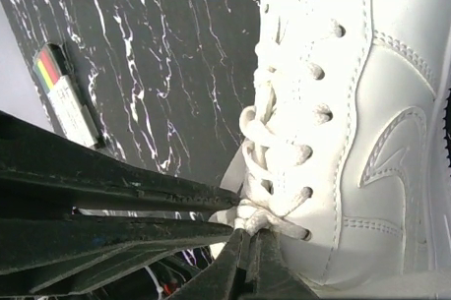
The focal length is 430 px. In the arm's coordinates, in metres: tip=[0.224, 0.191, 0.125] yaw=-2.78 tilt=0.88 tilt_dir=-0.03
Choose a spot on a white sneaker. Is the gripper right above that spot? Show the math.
White sneaker: pixel (369, 8)
Spot straight below the gripper: (422, 139)
Gap right in the picture ~ 0.008 m (measured in the arm's xy plane; from this camera angle, the point appears left of the landing spot)
Gap up in the picture ~ 0.071 m
Picture right, in the arm's axes = (cos(yaw), sin(yaw)) = (cos(-2.78), sin(-2.78)) = (-0.935, -0.354)
Picture up, in the arm's axes = (-sin(yaw), cos(yaw)) = (0.354, -0.935)
Move = gap right * picture right + gap up * picture up = 0.008 * (-0.935, -0.354) + 0.071 * (0.354, -0.935) = (0.018, -0.069) m
Target = tip + move = (0.224, 0.191) + (0.018, -0.069) = (0.242, 0.122) m
Length of the move = sqrt(0.018**2 + (-0.069)**2) = 0.071 m
Lined up (within 0.02 m)? 0.071 >= 0.02, so no
